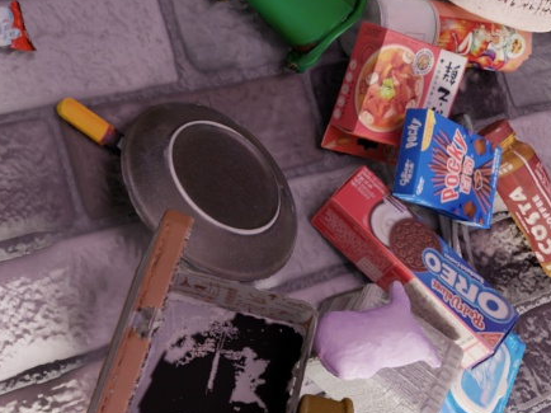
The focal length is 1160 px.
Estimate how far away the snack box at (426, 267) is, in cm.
108.4
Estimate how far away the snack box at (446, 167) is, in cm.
113.0
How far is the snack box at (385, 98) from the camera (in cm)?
112.3
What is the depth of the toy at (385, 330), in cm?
97.4
